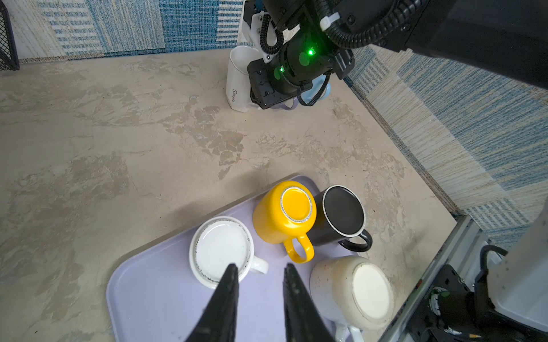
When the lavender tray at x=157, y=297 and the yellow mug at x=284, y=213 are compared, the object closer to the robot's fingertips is the yellow mug.
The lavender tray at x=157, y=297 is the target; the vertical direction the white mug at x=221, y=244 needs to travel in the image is down.
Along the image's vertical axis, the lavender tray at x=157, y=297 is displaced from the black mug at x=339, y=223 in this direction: down.
